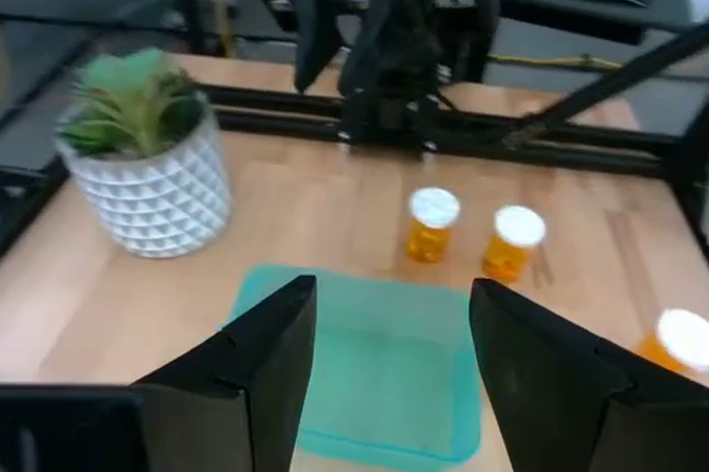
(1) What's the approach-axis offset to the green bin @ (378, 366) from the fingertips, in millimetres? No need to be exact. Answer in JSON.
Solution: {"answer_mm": 231}
